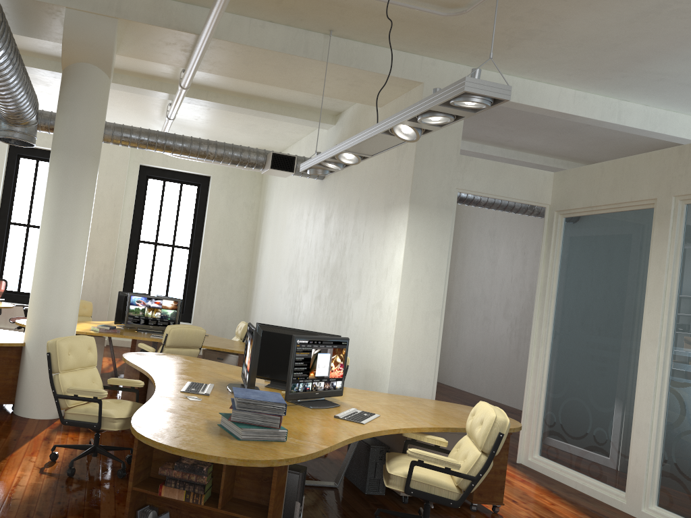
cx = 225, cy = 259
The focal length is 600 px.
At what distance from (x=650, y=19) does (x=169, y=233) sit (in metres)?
16.8

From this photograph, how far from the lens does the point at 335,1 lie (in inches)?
226

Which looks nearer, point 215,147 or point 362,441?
point 362,441

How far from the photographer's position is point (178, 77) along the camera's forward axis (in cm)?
853

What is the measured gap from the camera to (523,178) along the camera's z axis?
6.95 m

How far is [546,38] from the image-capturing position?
594 cm

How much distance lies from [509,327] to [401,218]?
6357 mm

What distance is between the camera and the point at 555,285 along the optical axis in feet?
22.5

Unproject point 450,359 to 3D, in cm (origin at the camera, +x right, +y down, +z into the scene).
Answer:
(507, 228, 1353)

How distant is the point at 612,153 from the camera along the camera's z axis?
9413mm

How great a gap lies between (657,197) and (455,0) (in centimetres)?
267

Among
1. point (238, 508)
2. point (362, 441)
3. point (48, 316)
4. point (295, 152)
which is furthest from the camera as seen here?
point (295, 152)

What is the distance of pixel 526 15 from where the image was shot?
5535 millimetres

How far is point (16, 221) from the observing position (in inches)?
733

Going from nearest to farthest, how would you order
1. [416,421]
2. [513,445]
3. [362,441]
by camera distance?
[416,421] → [362,441] → [513,445]

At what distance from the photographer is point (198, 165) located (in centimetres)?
1319

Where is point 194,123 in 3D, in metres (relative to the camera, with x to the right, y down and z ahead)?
(-0.57, -2.47, 10.91)

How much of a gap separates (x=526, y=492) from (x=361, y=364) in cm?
218

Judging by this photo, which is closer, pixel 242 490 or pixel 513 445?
pixel 242 490

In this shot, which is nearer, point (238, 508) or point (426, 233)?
point (238, 508)

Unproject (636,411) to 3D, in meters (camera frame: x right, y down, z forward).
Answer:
(3.81, 1.42, 5.55)

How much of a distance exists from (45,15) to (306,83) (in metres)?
3.04

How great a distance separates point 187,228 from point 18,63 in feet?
50.2
